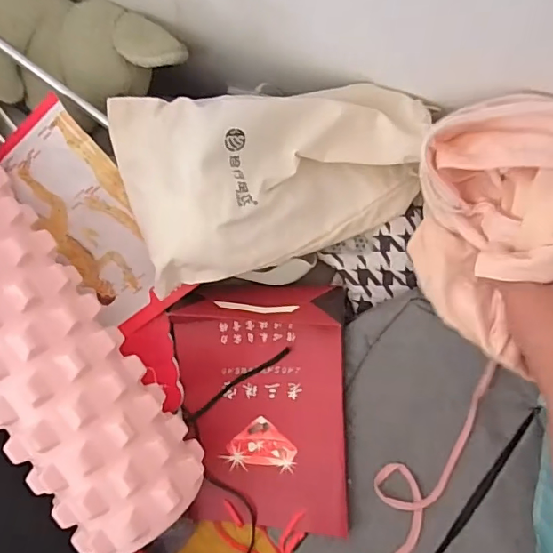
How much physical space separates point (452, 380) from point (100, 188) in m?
0.35

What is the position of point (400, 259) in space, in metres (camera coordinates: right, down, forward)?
(0.114, -0.016, 0.464)

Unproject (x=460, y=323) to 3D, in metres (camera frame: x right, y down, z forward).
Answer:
(0.145, 0.037, 0.402)

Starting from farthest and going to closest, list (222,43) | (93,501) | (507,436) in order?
1. (222,43)
2. (507,436)
3. (93,501)

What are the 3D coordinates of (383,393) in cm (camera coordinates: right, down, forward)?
(9.5, 10.4, 44.4)

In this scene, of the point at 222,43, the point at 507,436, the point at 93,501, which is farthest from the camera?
the point at 222,43

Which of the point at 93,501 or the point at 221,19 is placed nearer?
the point at 93,501

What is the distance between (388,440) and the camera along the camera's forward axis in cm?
44.0

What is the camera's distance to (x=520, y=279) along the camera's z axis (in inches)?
14.43

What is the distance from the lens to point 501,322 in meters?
0.39

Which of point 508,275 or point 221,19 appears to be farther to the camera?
point 221,19

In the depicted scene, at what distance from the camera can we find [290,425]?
452 mm

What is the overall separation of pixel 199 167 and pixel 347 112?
0.430 ft

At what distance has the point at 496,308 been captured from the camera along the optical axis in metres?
0.40

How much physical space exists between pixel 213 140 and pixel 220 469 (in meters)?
0.30

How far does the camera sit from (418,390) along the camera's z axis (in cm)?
43.6

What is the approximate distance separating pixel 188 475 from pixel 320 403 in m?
0.13

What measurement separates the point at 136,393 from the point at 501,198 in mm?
327

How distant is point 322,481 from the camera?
436 mm

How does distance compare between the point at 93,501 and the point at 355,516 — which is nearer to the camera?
the point at 93,501

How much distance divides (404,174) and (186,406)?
0.970 feet

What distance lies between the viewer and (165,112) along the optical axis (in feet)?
1.35

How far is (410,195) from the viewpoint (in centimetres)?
46.4
